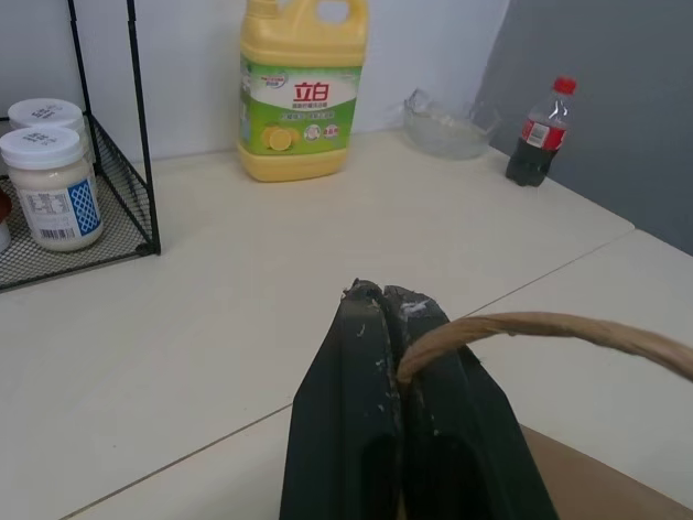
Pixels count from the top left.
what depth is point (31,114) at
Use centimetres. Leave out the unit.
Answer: 38.8
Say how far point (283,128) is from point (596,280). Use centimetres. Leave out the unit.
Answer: 40.5
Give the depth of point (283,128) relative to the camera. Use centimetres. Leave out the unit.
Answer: 51.3
